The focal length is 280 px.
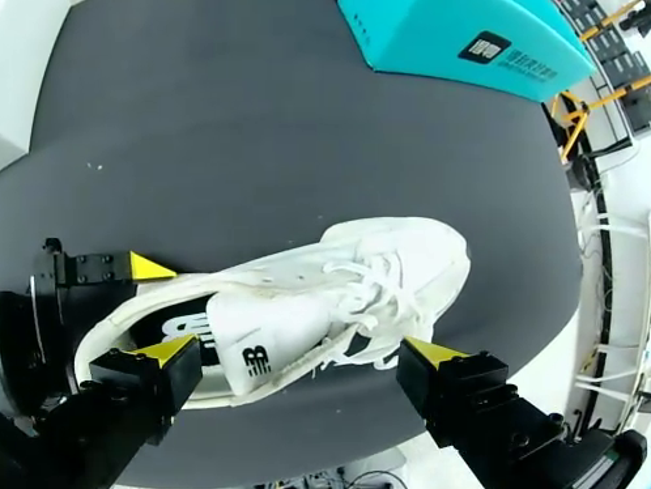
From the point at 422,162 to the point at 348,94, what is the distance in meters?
0.103

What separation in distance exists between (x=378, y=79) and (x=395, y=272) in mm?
219

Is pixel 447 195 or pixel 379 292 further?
pixel 447 195

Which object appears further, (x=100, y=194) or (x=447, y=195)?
(x=447, y=195)

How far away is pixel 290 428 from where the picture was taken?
217 millimetres

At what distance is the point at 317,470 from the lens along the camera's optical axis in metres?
0.220

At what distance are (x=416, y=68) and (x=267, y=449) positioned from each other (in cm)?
43.4

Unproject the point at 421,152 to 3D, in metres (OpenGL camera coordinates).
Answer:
(0.102, 0.096, -0.267)

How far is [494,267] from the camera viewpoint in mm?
284

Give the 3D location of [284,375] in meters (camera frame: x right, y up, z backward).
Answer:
(-0.020, -0.066, -0.127)

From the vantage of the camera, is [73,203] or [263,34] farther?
[263,34]

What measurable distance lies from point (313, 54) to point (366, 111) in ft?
0.290

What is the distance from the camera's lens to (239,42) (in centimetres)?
22.8

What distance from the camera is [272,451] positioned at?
0.211 meters

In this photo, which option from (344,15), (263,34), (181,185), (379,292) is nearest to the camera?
(379,292)

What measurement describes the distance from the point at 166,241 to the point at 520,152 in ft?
1.499

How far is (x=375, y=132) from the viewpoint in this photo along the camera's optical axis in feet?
0.838

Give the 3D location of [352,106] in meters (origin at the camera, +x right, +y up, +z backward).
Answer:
(0.029, 0.137, -0.252)

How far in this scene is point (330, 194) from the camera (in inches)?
9.41

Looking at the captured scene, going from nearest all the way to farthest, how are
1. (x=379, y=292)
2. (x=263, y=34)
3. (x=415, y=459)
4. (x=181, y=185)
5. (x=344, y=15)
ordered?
(x=379, y=292) → (x=181, y=185) → (x=263, y=34) → (x=344, y=15) → (x=415, y=459)

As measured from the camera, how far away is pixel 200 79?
216mm

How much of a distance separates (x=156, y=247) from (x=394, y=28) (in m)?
0.292

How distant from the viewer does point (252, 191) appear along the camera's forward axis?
0.223m
